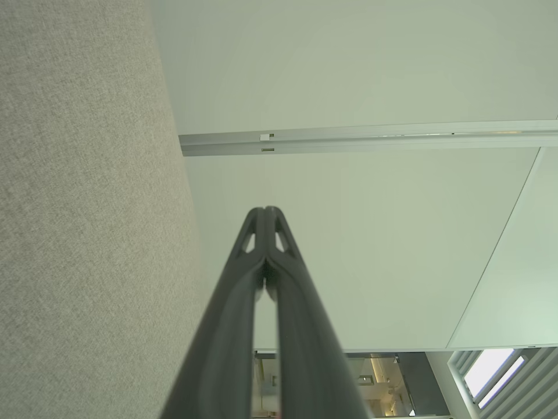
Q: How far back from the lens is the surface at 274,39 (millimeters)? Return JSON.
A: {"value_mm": 619}
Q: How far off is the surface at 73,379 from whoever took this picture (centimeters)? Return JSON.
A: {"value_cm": 18.6}
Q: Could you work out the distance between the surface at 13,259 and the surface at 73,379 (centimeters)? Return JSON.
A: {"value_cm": 10.2}
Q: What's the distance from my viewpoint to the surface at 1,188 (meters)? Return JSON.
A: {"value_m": 0.135}
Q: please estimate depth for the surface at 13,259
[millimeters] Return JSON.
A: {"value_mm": 142}
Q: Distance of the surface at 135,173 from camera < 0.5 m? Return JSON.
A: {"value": true}
